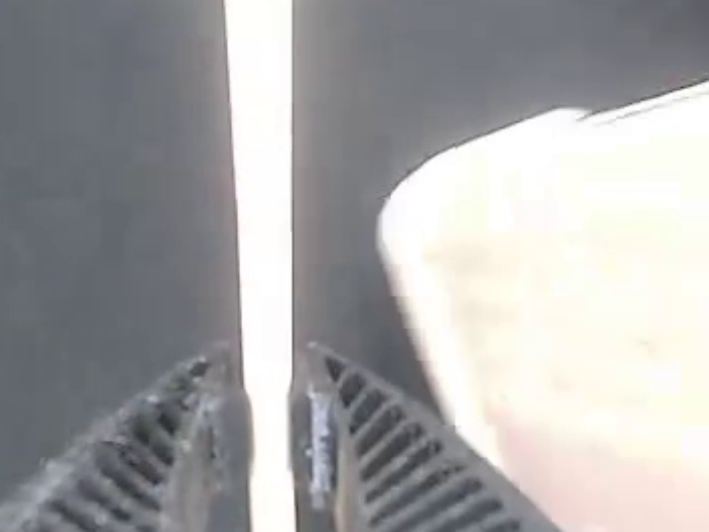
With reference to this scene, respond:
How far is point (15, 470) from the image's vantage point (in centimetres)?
23.1

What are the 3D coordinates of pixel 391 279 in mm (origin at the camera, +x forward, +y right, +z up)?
(260, 11, -4)

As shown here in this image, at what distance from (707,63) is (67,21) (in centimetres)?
19.4

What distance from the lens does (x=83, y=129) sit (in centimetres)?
23.4

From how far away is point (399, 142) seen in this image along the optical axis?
0.26m

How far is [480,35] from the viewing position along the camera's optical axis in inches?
10.49

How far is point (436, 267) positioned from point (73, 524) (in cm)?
15.1

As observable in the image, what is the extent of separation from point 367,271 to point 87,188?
0.08 metres

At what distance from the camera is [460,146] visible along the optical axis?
264 millimetres

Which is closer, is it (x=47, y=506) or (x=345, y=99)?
(x=47, y=506)

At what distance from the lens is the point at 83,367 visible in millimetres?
235

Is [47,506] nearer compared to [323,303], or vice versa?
[47,506]

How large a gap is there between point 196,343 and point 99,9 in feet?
0.30

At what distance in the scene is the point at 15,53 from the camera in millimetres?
228

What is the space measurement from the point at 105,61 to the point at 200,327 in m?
0.07

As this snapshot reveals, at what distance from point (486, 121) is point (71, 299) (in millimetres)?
127

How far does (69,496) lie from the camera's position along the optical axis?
0.10m

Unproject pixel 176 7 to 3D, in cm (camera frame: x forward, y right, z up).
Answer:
(24.0, -4.7, 6.8)

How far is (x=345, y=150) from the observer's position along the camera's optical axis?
25.5 centimetres

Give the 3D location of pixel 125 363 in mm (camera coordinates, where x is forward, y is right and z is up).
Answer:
(239, -60, -25)
